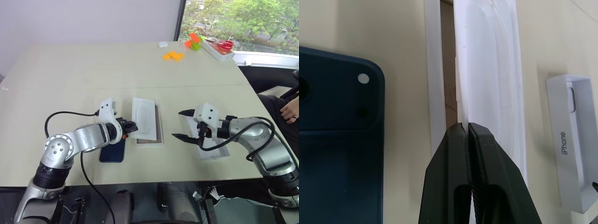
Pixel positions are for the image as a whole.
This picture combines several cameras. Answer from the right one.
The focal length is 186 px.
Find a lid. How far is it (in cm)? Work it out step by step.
Location: (573, 154)
Edges: (567, 75), (584, 212)
Size in pixels = √((584 − 567)² + (212 − 75)²) = 138 px
True size ≈ 18.5 cm
Depth = focal length × true size / size in pixels = 186 × 18.5 / 138 = 24.9 cm
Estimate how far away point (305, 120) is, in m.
0.092
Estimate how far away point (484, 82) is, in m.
0.155
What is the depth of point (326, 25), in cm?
10.3
